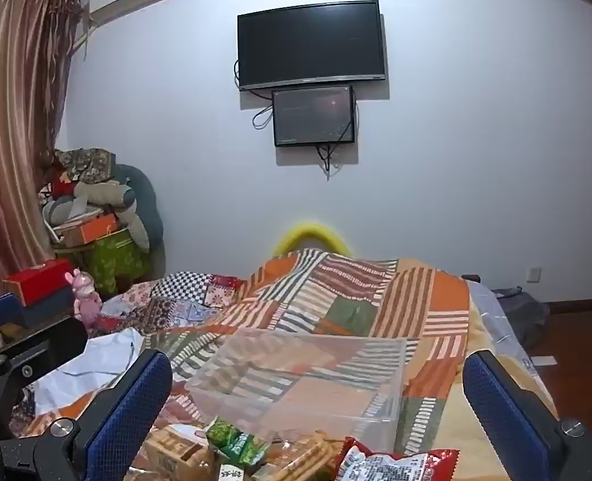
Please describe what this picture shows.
The picture shows a bedroom viewed from between gripper fingers, with packaged snacks and a clear plastic container on a bed and two dark screens mounted on the wall.
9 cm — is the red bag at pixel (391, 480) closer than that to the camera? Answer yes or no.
No.
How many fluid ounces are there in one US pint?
There are 16 US fluid ounces in one US pint.
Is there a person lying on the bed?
No, there is no person lying on the bed.
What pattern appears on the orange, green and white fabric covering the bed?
Patchwork with stripes
